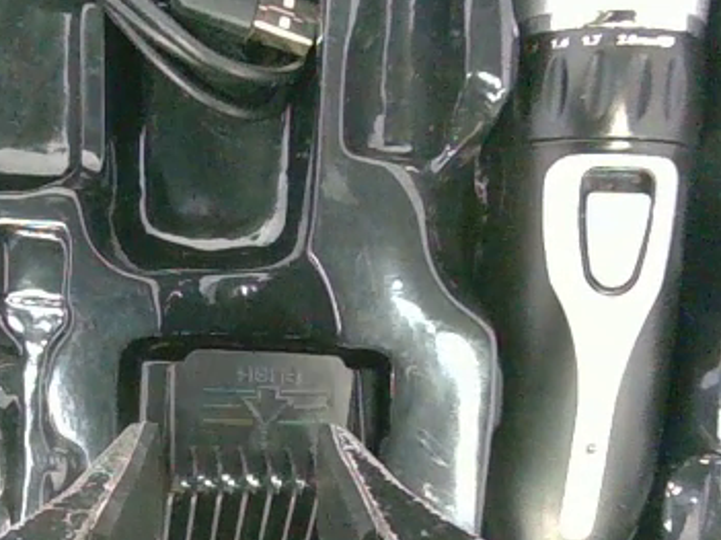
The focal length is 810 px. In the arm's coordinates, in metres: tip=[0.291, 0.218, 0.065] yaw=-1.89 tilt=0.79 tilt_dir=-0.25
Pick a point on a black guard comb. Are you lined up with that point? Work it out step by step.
Black guard comb: at (239, 401)
Where the gripper would land if lowered straight down: (241, 438)
Error right in the picture ≈ 0.000 m
Error up in the picture ≈ 0.007 m
Picture right, in the arm's axes = (cos(yaw), sin(yaw)) = (cos(-1.89), sin(-1.89)) = (-0.314, -0.949)
Picture up, in the arm's axes = (-sin(yaw), cos(yaw)) = (0.949, -0.314)
Move = error right × picture right + error up × picture up = 0.000 × (-0.314, -0.949) + 0.007 × (0.949, -0.314) = (0.007, -0.002) m
New position = tip + move = (0.291, 0.218) + (0.007, -0.002) = (0.298, 0.216) m
Distance to move = √(0.007² + (-0.002)²) = 0.007 m
Lined up (within 0.02 m)? 0.007 < 0.02, so yes
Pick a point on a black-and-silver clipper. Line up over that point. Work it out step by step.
Black-and-silver clipper: at (600, 354)
Where the gripper would land if lowered straight down: (241, 438)
Error right in the picture ≈ 0.067 m
Error up in the picture ≈ 0.016 m
Picture right, in the arm's axes = (cos(yaw), sin(yaw)) = (cos(-1.89), sin(-1.89)) = (-0.314, -0.949)
Picture up, in the arm's axes = (-sin(yaw), cos(yaw)) = (0.949, -0.314)
Move = error right × picture right + error up × picture up = 0.067 × (-0.314, -0.949) + 0.016 × (0.949, -0.314) = (-0.006, -0.069) m
New position = tip + move = (0.291, 0.218) + (-0.006, -0.069) = (0.285, 0.149) m
Distance to move = √((-0.006)² + (-0.069)²) = 0.069 m
Lined up before moving (within 0.02 m)? 0.069 ≥ 0.02, so no
